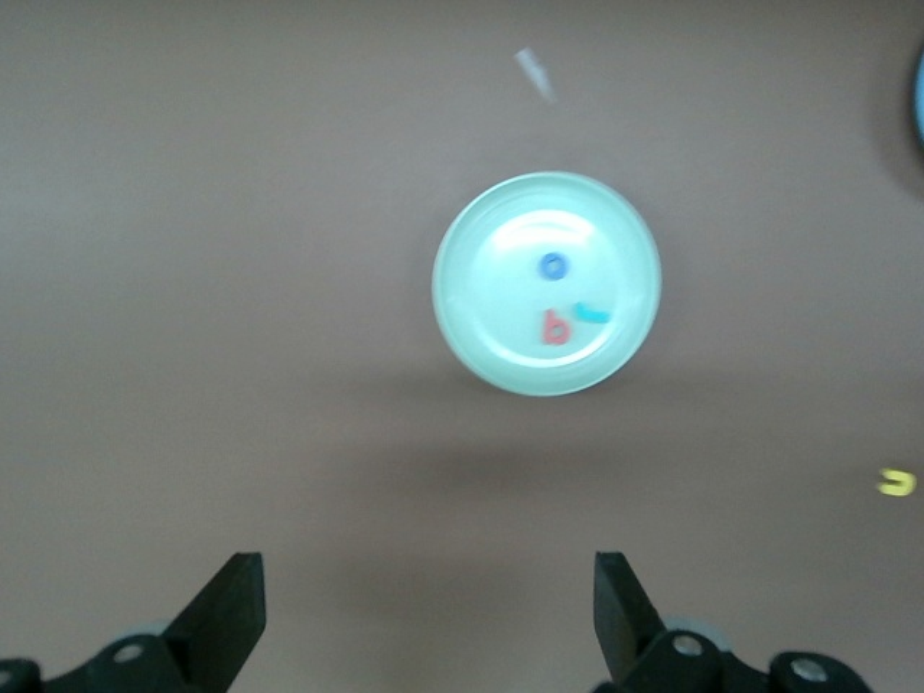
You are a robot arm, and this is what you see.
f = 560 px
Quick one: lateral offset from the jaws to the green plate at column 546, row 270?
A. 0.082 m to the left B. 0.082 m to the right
B

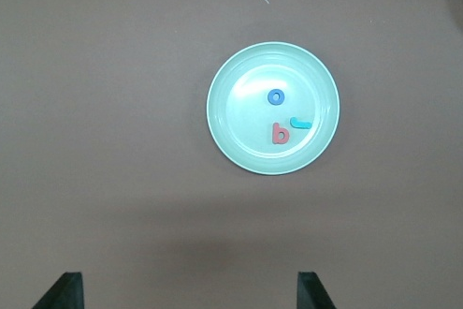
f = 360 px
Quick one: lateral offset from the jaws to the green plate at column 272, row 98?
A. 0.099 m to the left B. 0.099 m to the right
B

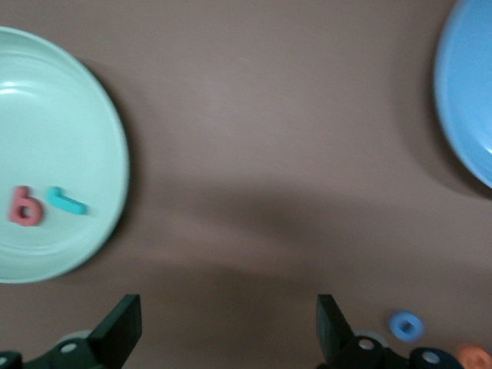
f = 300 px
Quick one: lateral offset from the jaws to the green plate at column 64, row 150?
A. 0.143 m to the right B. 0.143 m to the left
B

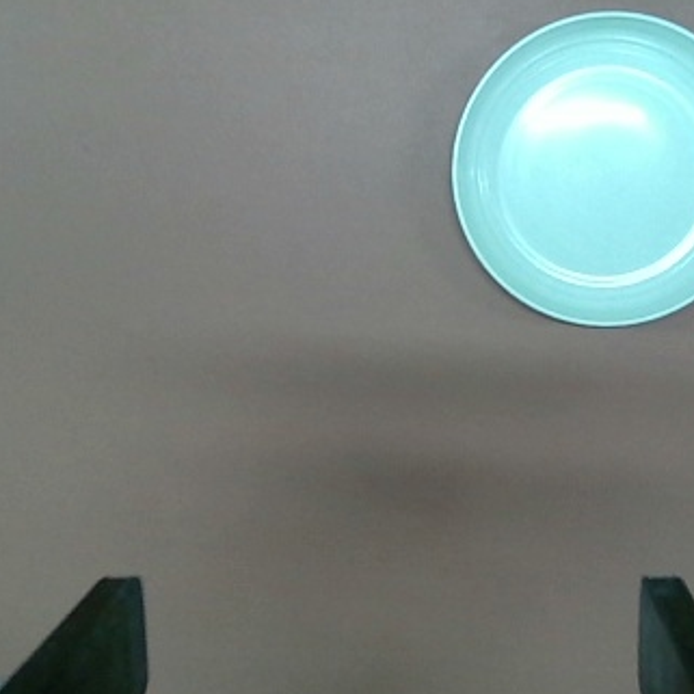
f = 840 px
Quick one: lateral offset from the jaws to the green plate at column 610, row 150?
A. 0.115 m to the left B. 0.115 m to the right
B

